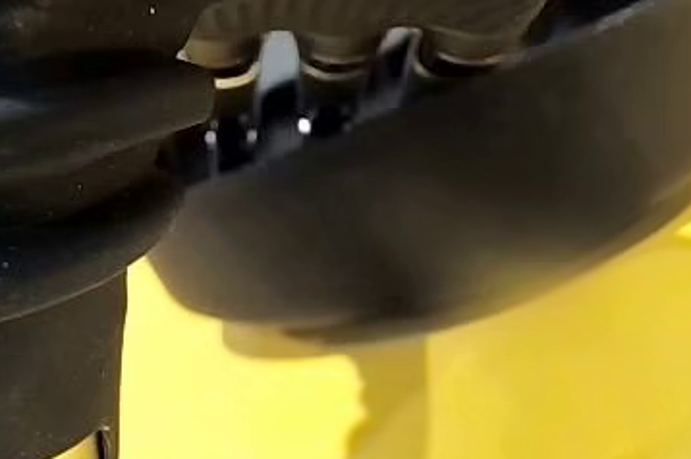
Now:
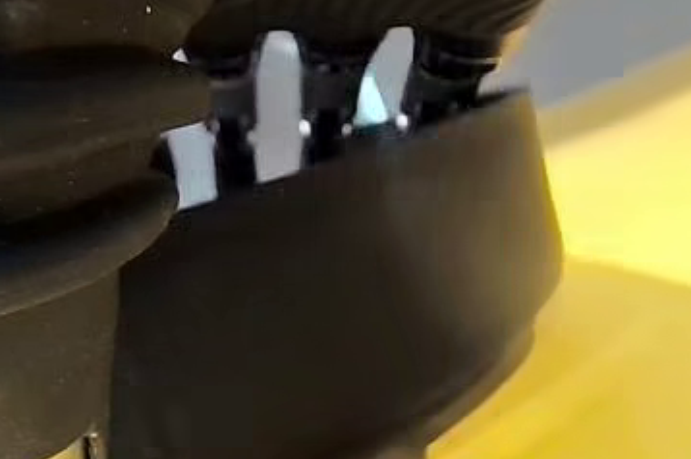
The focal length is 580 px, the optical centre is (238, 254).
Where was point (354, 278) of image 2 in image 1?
[451, 197]
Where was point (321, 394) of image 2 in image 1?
[414, 293]
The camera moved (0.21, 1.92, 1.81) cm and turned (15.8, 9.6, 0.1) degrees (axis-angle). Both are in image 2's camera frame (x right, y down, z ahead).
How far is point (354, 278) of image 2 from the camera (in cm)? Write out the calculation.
Match in image 1: (451, 197)
Lens distortion: small
Without the rotation = (451, 197) rotated by (-15.8, -9.6, -0.1) degrees = (347, 357)
Shift in y = 357 − 278 = 79 px
Pixels from centre = 357 − 254 = 103 px
Depth = (focal length × move down − pixels from centre × move ahead) ÷ shift = (580 × 1.92 − 103 × 1.81) ÷ 79 = (1113.6 − 186.43) ÷ 79 = 927.17 ÷ 79 = 11.7 cm
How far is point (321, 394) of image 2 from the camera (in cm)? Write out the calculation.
Match in image 1: (414, 293)
Lens distortion: small
Without the rotation = (414, 293) rotated by (-15.8, -9.6, -0.1) degrees = (319, 457)
Shift in y = 457 − 394 = 63 px
Pixels from centre = 457 − 254 = 203 px
Depth = (focal length × move down − pixels from centre × move ahead) ÷ shift = (580 × 1.92 − 203 × 1.81) ÷ 63 = (1113.6 − 367.43) ÷ 63 = 746.17 ÷ 63 = 11.8 cm
